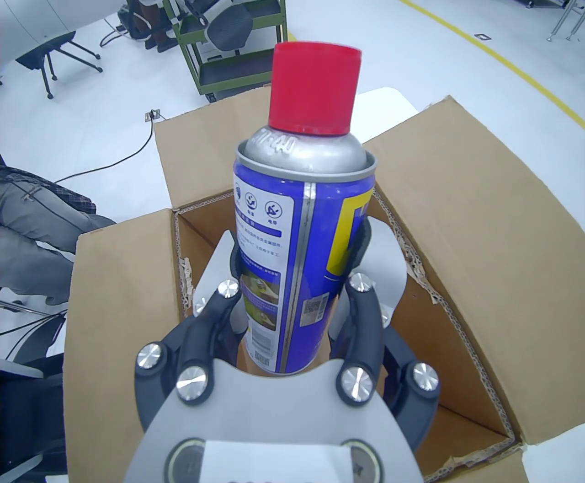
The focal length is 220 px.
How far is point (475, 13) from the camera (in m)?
1.75
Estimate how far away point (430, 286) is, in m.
0.19
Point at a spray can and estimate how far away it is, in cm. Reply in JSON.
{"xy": [299, 196], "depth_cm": 7.7}
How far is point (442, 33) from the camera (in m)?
1.61
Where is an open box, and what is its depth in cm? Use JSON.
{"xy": [456, 206], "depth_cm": 19.6}
